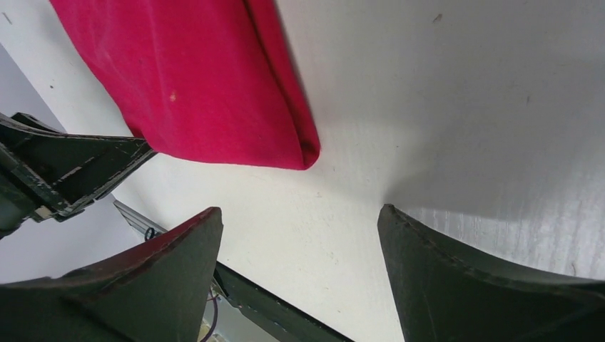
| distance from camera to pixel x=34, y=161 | 9.4 inches |
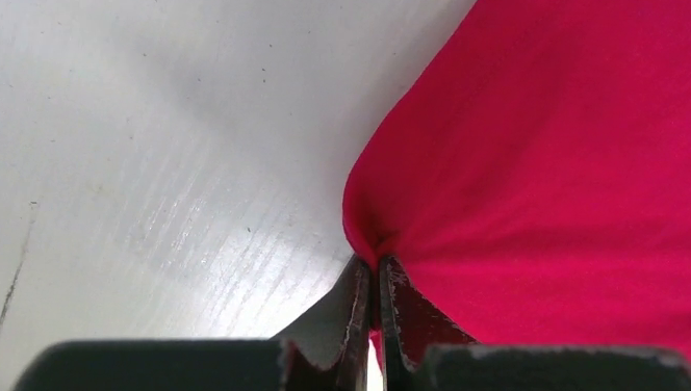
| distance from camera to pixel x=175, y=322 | 6.6 inches |
